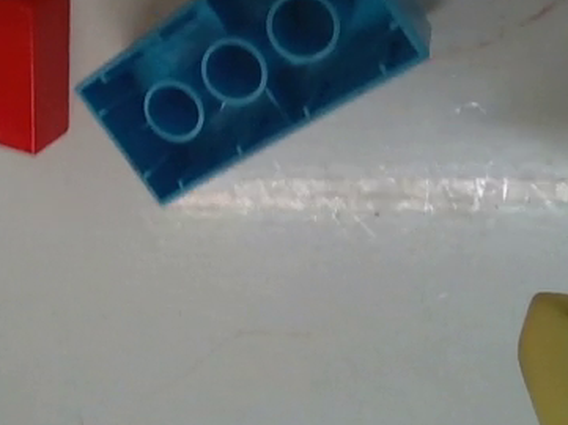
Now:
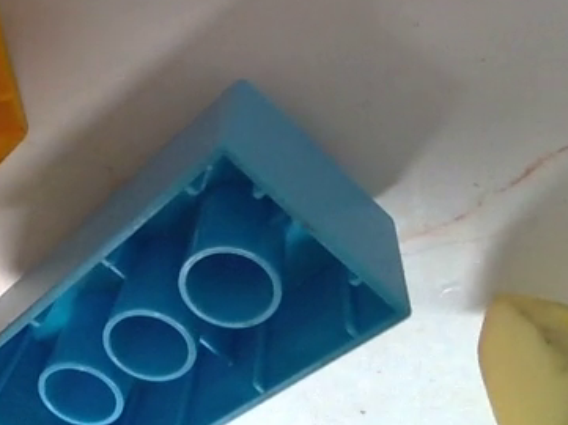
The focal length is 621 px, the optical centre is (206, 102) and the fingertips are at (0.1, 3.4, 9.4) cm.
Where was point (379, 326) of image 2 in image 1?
[404, 65]
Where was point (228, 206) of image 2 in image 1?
out of view
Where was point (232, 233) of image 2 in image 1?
out of view
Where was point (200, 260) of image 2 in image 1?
[287, 2]
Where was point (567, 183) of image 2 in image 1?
out of view
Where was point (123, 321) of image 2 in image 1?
[220, 49]
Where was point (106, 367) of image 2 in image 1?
[198, 87]
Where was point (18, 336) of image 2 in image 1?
[141, 53]
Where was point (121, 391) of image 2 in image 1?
[204, 109]
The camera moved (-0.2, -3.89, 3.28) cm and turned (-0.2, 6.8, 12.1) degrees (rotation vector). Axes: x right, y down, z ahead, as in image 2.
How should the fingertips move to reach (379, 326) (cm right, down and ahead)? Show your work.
Same point in image 1: (404, 65)
Lens distortion: small
Without the rotation = (404, 65) rotated by (0.2, -6.8, -12.1) degrees = (314, 32)
Parallax in y = 32 − 326 = -294 px
Pixels from centre = 32 − 102 = -70 px
Depth = (focal length × move down − pixels from centre × move ahead) ÷ parallax = (621 × (-3.89) − (-70) × 3.28) ÷ (-294) = (-2415.69 − (-229.6)) ÷ (-294) = -2186.09 ÷ (-294) = 7.4 cm
Right of the camera = (x − centre x) × depth ÷ focal length = (379 − 206) × 7.4 ÷ 621 = 2.1 cm
Down from the camera = (y − centre y) × depth ÷ focal length = (326 − 102) × 7.4 ÷ 621 = 2.7 cm
From the fingertips = (right, down, depth) − fingertips = (2.1, 2.7, 7.4) − (0.1, 3.4, 9.4) = (2.0, -0.7, -2.0) cm
If I closed now, would that point be between the fingertips? maybe
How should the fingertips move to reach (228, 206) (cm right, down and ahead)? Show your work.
Same point in image 1: out of view, so can't triangulate
Depth by eye ≈ 7.9 cm
Right of the camera = (x − centre x) × depth ÷ focal length = (228 − 206) × 7.9 ÷ 621 = 0.3 cm
Down from the camera = (y − centre y) × depth ÷ focal length = (206 − 102) × 7.9 ÷ 621 = 1.3 cm
From the fingertips = (right, down, depth) − fingertips = (0.3, 1.3, 7.9) − (0.1, 3.4, 9.4) = (0.2, -2.1, -1.5) cm
If I closed now, would that point be between the fingertips? no
